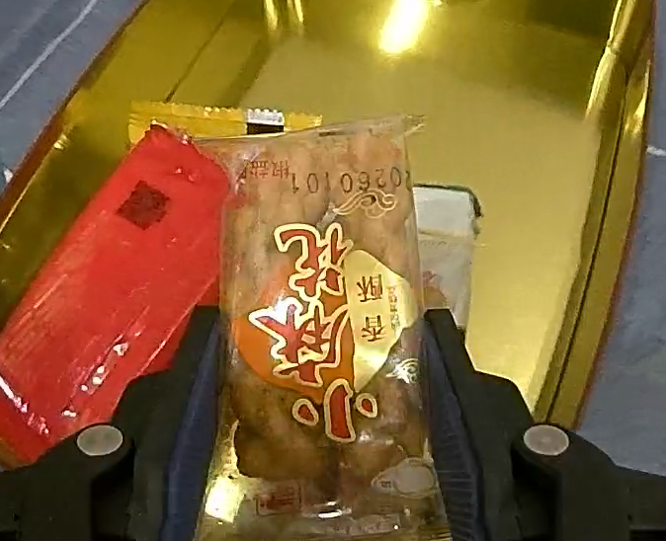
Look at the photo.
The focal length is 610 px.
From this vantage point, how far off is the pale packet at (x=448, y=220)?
Close to 18.8 centimeters.
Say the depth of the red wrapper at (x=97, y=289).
16.4 centimeters.
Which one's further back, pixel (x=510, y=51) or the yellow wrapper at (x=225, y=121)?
It's pixel (x=510, y=51).
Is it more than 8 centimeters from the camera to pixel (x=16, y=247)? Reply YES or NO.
YES
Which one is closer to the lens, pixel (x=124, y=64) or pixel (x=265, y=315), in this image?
It's pixel (x=265, y=315).
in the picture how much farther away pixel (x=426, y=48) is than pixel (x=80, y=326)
Roughly 7.8 centimeters farther from the camera.
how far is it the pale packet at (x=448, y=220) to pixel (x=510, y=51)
Around 9.3 centimeters, point to point.
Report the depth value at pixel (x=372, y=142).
It's roughly 12.6 centimeters from the lens.
